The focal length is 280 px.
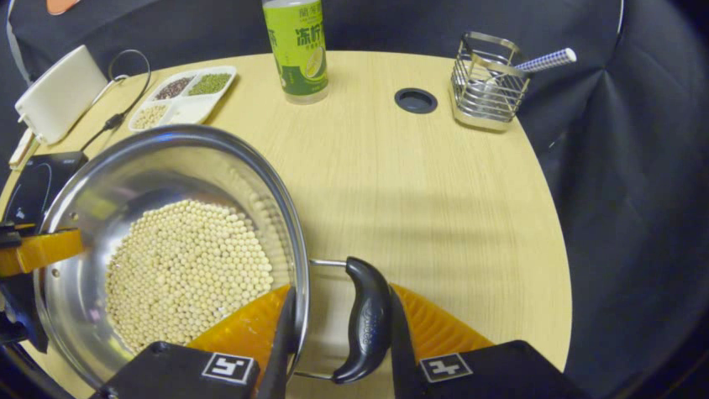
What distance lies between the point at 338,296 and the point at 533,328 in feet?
0.57

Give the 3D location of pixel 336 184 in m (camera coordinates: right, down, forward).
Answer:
(-0.017, -0.016, 0.255)

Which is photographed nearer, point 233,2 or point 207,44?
point 233,2

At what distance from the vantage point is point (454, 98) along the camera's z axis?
0.30 metres

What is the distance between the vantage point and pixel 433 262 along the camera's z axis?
21.1cm

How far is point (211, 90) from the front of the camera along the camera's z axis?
330 mm

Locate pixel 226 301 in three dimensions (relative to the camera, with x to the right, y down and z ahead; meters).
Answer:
(-0.098, 0.092, 0.180)

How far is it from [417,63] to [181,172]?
39.5cm

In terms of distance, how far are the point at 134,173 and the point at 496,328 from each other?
0.35 meters

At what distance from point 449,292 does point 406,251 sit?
0.05 m

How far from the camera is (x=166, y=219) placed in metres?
0.21

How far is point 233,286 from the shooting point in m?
0.19

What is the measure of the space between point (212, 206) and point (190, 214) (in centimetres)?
2.5

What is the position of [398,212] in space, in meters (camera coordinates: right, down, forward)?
(0.039, 0.014, 0.237)

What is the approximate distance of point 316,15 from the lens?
0.22 metres

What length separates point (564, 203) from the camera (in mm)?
652

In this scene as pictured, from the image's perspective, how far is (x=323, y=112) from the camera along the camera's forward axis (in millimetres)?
315

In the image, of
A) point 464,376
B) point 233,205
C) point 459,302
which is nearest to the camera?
point 464,376

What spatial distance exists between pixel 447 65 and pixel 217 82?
1.242ft

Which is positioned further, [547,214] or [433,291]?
[547,214]

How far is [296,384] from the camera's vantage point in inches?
6.10

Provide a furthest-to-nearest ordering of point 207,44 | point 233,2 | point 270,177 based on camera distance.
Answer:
point 207,44 → point 233,2 → point 270,177

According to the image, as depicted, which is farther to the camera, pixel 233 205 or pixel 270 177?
pixel 233 205
